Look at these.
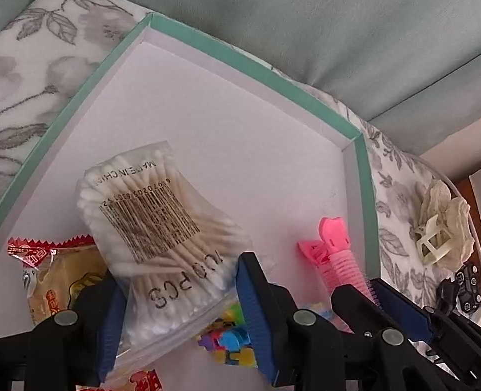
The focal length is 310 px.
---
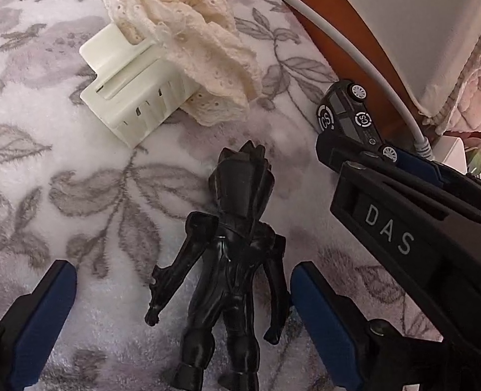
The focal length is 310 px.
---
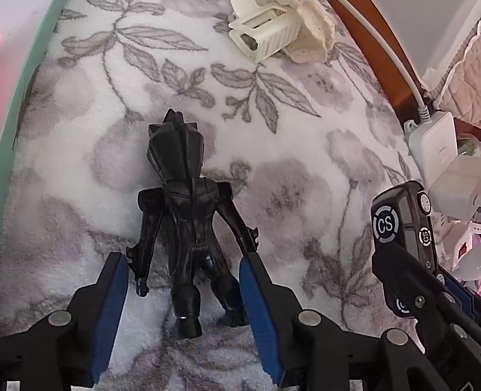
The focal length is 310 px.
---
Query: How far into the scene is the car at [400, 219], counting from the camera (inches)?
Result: around 5.5 in
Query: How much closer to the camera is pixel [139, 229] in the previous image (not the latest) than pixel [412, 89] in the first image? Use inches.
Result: 7.8 in
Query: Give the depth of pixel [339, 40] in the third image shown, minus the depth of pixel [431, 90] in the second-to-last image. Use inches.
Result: 5.2 in
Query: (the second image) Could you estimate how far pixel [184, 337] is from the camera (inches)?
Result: around 4.0 in
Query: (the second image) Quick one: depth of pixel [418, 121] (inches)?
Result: around 7.5 in
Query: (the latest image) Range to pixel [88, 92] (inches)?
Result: around 5.9 in
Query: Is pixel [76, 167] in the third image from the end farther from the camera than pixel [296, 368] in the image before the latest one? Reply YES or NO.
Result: YES
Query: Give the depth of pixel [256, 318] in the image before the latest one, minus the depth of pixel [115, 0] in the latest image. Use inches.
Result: -2.5 in
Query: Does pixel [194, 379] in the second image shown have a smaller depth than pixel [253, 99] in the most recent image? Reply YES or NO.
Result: YES
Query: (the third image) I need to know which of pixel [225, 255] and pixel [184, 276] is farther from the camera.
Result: pixel [225, 255]
